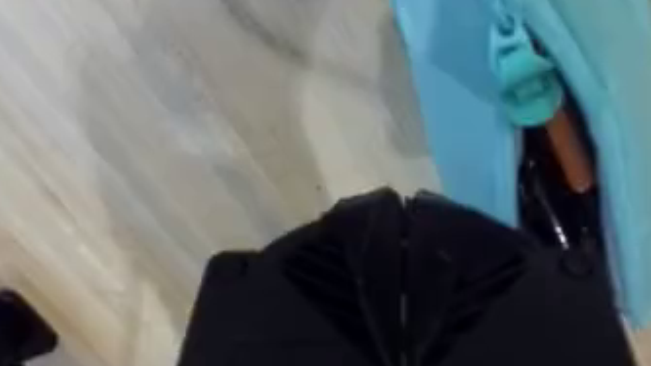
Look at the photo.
camera to the point at (233, 45) longer than camera to the point at (61, 345)? no
Depth reading at the point at (169, 214)? In m, please. 0.378
The point at (69, 102) is how far from the camera? In m, please. 0.352
Distance of the point at (120, 53) from the lens? In m, please. 0.331
depth from camera for the point at (401, 57)
In m, please. 0.304
What distance is the point at (603, 10) from the camera at? In m, please. 0.201
Estimate the real-world distance between the point at (120, 53) and the point at (69, 102). In m, please. 0.041
